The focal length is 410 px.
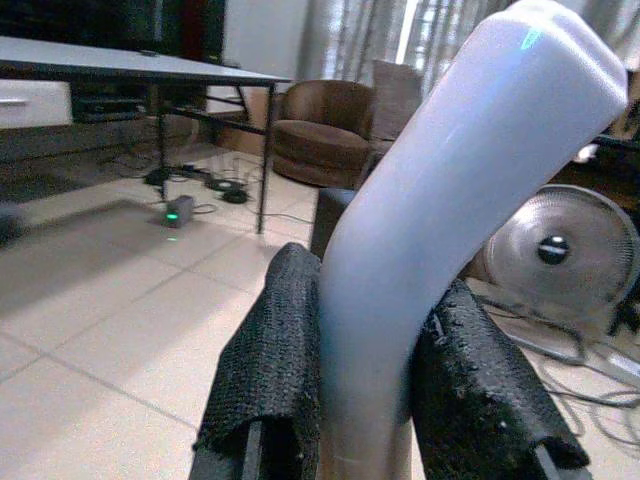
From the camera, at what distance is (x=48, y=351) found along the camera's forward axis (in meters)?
0.921

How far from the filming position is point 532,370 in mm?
62

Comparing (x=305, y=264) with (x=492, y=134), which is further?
(x=305, y=264)

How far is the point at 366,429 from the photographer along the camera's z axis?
76 mm

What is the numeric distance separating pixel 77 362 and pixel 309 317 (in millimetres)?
1034

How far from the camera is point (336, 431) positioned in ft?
0.257

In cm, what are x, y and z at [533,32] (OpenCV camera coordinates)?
(3.2, -3.1, 6.1)

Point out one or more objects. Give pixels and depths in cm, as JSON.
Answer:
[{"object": "white dustpan handle", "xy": [440, 211], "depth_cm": 6.5}]

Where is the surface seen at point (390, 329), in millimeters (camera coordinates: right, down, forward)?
(12, 15, 68)

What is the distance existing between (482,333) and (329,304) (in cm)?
2.6

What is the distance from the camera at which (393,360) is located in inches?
2.78

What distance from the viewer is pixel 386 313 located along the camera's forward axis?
68 mm

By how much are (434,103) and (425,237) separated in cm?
2.3

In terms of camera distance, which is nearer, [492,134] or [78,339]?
[492,134]

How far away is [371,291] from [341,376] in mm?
18

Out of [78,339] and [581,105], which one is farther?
[78,339]

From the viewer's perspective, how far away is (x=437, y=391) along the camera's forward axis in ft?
0.213

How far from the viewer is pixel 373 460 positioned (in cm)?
8.0
